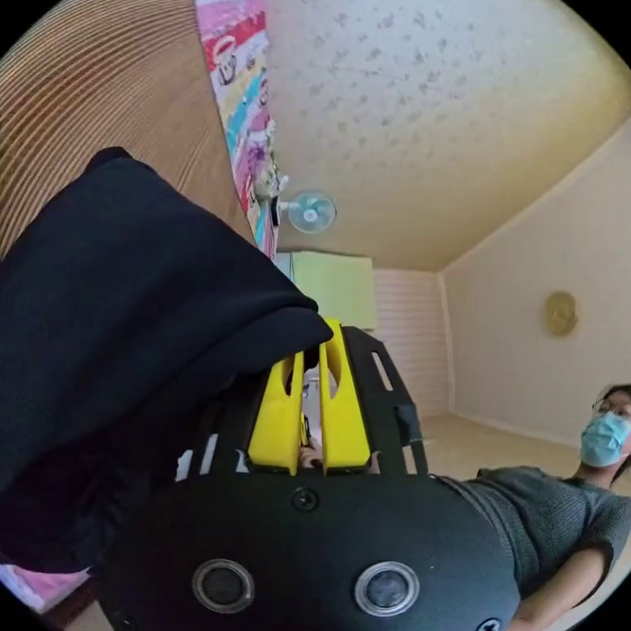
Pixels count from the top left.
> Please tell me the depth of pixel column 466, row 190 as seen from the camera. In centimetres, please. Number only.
176.9
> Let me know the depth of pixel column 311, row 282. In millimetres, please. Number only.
3039
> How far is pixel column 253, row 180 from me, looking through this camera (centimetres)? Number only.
120.2
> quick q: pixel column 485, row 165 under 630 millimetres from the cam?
no
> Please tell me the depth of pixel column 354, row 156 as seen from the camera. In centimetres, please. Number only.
158.5
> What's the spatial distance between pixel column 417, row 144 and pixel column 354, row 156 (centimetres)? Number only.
52.2
